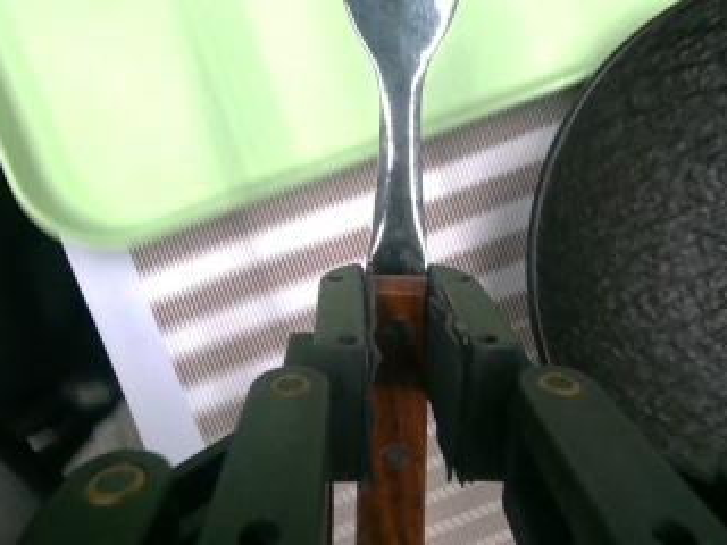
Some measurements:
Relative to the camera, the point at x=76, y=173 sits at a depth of 7.0 inches.
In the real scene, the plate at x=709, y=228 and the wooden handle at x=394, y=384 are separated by 6.6 inches, point to point.
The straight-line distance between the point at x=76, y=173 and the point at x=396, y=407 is 6.1 inches.
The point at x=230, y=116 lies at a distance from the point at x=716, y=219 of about 7.4 inches.
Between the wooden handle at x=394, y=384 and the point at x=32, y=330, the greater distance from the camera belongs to the point at x=32, y=330.
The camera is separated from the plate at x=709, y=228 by 7.5 inches.
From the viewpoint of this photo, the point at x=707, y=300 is 7.5 inches away.
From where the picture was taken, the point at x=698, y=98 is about 7.2 inches away.
